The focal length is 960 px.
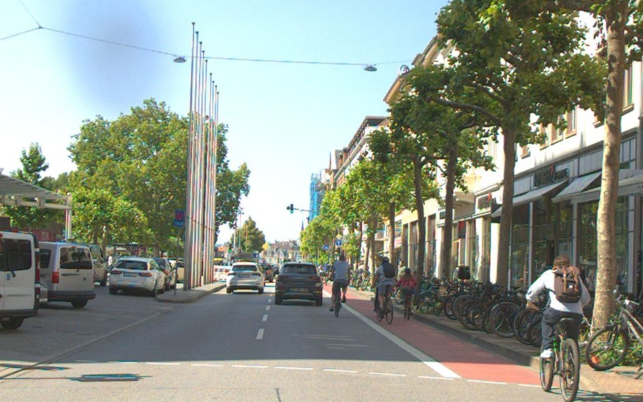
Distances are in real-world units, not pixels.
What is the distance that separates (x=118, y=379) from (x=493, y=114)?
18.7m

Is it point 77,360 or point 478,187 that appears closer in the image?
point 77,360

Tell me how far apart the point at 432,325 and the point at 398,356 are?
9.62 m

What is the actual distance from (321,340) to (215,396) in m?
8.30

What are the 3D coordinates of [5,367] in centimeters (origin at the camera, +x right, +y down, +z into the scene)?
(-458, 229, 1372)

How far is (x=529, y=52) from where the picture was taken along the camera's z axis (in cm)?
1856

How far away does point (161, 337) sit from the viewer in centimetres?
1968

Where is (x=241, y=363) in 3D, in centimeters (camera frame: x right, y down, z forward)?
(-123, 237, 1462)

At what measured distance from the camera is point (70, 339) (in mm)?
18714

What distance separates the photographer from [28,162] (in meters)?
53.7

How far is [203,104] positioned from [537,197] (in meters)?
23.3

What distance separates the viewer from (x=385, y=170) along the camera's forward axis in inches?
1579

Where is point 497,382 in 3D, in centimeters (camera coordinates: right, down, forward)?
(243, 238, 1326)

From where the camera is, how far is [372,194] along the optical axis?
4937 centimetres

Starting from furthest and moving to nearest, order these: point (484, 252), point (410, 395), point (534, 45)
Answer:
1. point (484, 252)
2. point (534, 45)
3. point (410, 395)

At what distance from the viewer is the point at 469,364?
15515mm

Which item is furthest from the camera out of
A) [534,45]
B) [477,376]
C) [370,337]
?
[534,45]

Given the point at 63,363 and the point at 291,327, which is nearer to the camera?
the point at 63,363

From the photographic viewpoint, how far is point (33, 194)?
46.0 meters

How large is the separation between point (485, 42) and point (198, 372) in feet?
26.9

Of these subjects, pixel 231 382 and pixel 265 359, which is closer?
pixel 231 382

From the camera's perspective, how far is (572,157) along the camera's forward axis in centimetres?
3372

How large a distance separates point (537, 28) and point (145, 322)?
12.1 meters
